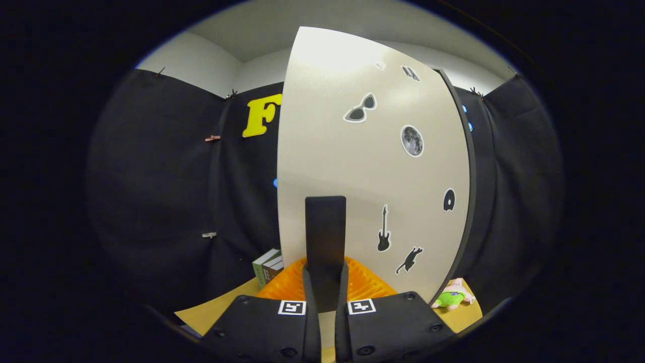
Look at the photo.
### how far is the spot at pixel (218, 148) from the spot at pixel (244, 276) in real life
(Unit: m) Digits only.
1.034

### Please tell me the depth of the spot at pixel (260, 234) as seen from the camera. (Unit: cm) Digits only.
90.2

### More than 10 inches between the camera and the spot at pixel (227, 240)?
yes

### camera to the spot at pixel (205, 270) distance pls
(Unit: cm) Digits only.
76.9

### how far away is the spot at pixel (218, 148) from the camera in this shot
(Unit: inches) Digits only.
35.3

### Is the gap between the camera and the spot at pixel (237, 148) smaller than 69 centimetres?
no

